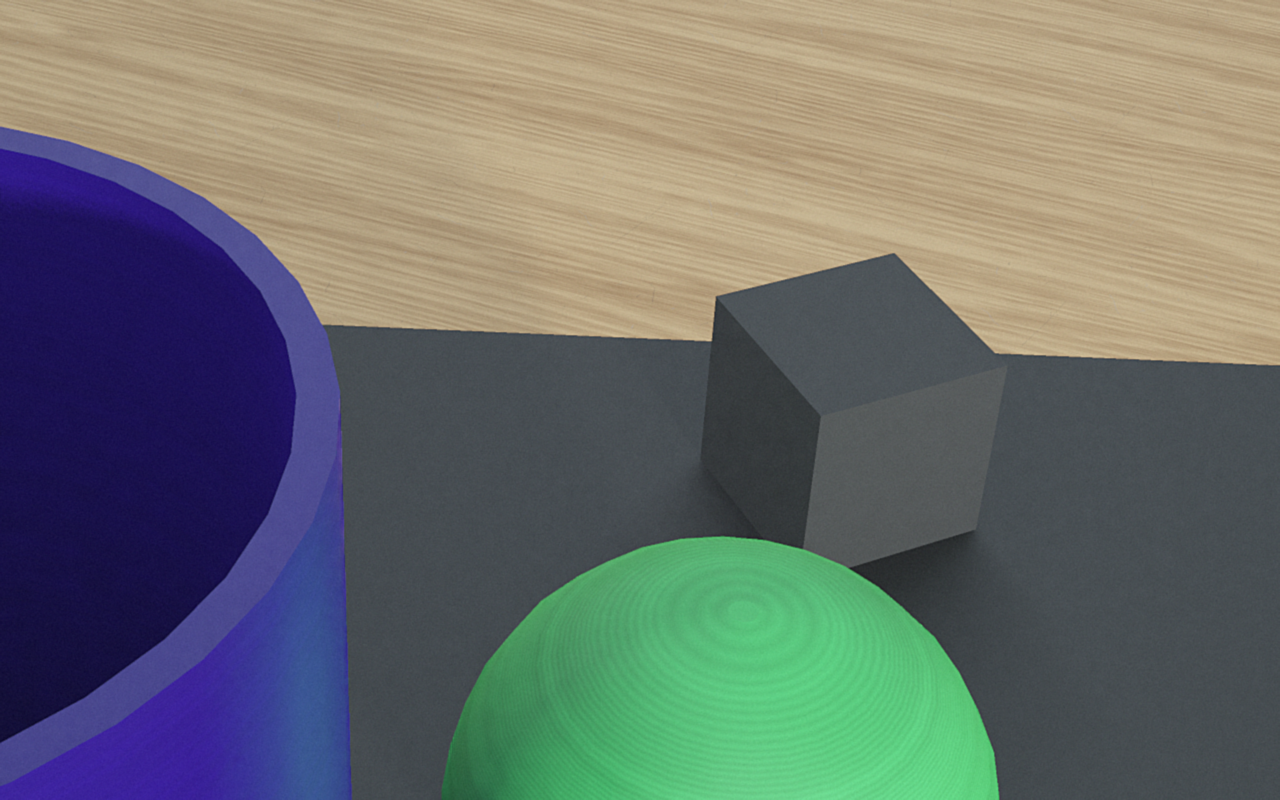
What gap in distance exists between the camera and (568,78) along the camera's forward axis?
1.103 m

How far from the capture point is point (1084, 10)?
3.905ft

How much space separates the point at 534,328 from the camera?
36.94 inches

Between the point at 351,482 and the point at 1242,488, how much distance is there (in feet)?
0.414

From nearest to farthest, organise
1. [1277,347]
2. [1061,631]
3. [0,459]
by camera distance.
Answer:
1. [0,459]
2. [1061,631]
3. [1277,347]

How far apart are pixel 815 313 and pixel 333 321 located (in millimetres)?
647

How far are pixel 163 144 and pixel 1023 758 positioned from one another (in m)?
0.814

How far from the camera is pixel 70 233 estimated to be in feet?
0.604

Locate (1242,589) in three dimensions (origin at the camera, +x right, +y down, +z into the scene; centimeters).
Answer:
(8.1, 2.6, 30.8)

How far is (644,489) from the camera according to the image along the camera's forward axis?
0.317m

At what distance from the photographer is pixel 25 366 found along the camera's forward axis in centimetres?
19.5

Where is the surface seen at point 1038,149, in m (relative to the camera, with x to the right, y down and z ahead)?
(0.188, -0.118, 1.075)

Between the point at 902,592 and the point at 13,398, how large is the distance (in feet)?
0.463

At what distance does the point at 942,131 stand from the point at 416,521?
807mm

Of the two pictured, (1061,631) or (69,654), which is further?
(1061,631)

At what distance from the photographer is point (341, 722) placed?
0.551 ft

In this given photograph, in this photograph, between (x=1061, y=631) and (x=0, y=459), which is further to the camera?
(x=1061, y=631)

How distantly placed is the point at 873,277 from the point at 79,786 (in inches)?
7.64

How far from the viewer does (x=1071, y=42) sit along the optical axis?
1162 millimetres

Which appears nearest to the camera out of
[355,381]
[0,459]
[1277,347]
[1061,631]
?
[0,459]

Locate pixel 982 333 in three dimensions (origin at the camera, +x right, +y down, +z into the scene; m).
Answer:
(0.143, -0.028, 0.954)

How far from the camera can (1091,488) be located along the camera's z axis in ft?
1.061
